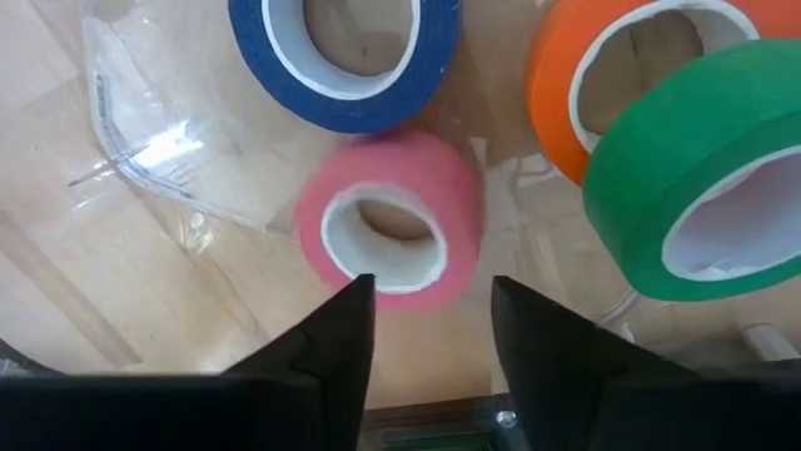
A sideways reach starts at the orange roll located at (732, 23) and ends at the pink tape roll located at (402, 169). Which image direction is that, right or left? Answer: Left.
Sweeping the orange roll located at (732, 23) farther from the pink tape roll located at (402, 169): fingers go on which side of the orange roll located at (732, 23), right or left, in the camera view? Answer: Left.
